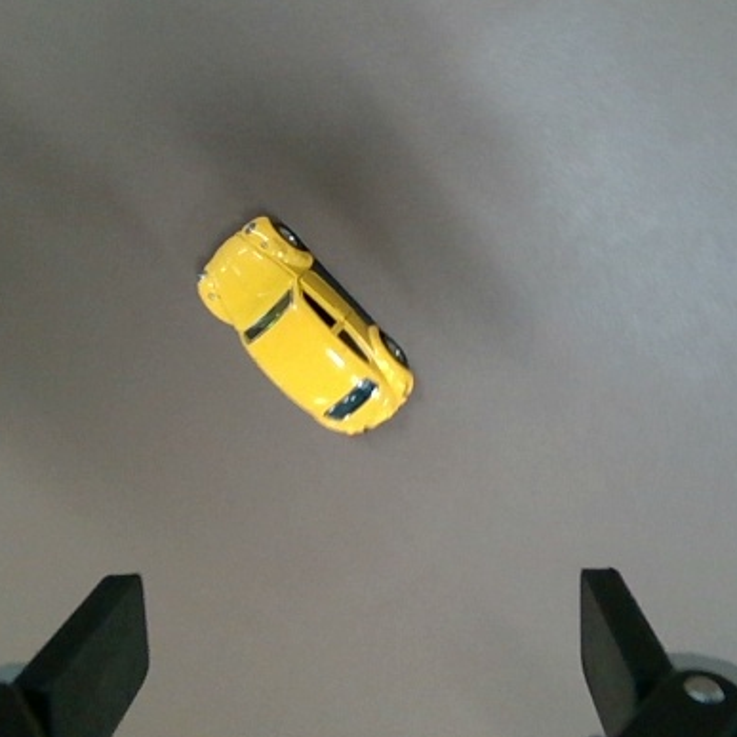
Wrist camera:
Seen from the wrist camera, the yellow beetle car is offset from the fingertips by 3.1 centimeters to the left.
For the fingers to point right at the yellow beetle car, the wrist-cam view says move up.
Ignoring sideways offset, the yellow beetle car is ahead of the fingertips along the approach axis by 13.6 centimeters.
